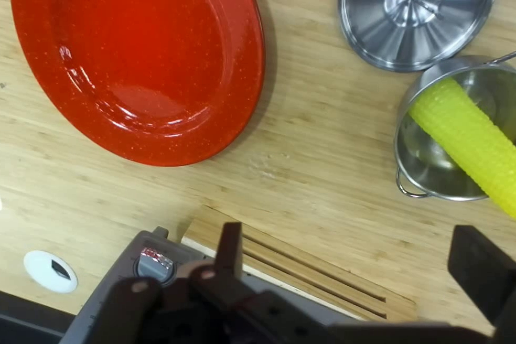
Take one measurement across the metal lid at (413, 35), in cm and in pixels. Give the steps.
Actual size: about 10.3 cm
Endpoints: (345, 35), (474, 35)
Size in pixels = 474 - 345 = 129 px
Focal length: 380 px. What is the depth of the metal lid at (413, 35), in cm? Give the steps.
Distance = focal length * actual size / size in pixels = 380 * 10.3 / 129 = 30.3 cm
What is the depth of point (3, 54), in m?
0.434
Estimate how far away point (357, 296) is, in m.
0.474
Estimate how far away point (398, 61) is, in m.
0.334
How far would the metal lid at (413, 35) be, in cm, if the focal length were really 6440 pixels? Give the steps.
Distance = focal length * actual size / size in pixels = 6440 * 10.3 / 129 = 514.2 cm
